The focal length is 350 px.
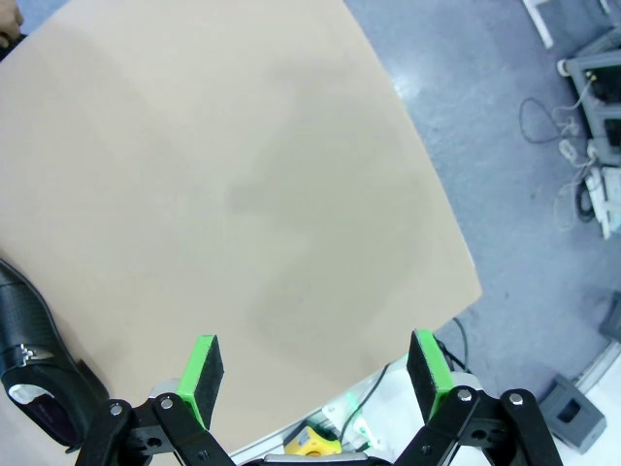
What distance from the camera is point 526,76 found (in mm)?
1351

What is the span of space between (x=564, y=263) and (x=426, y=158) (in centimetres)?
183.8

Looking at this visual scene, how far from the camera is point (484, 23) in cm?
125.8

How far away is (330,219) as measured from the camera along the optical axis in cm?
38.3

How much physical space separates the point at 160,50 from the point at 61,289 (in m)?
0.29

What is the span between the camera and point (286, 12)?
1.054 feet

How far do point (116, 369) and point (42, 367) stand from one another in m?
0.10

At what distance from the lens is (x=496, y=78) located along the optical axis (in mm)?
1324

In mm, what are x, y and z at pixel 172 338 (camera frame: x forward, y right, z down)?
(376, -158, 114)

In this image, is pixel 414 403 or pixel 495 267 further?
pixel 495 267

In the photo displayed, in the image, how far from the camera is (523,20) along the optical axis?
4.216ft

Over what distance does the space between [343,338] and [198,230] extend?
21.5 centimetres

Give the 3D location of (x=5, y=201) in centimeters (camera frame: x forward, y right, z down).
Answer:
(29.6, -35.1, -4.4)

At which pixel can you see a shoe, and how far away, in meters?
(30, 349), 0.277 meters

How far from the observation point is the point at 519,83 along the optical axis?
135.2cm

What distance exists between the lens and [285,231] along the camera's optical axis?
0.38 m

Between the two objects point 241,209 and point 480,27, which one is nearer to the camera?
point 241,209

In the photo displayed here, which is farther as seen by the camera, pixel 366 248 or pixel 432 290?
pixel 432 290
